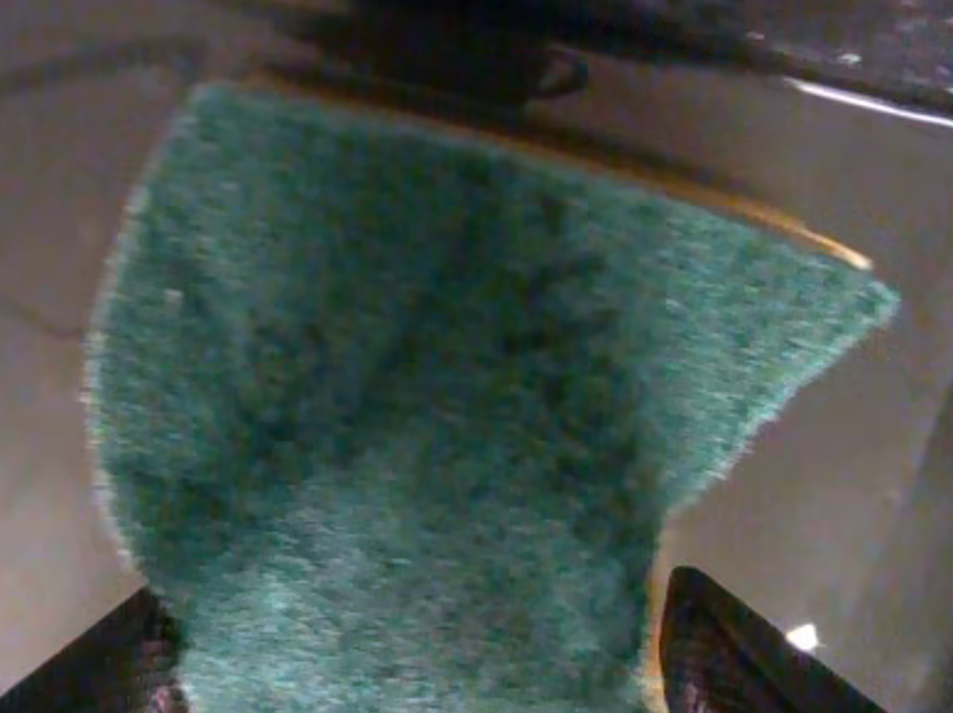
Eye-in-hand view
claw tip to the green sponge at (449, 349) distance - 37 millimeters
